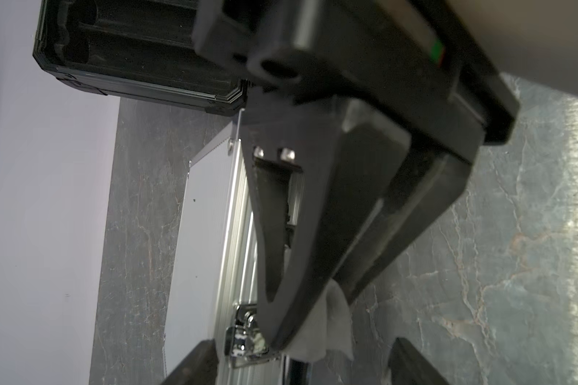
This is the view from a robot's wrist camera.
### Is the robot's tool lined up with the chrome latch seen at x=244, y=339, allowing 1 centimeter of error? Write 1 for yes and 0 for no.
0

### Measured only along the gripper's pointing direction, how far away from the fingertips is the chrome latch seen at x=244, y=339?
Looks like 0.009 meters.

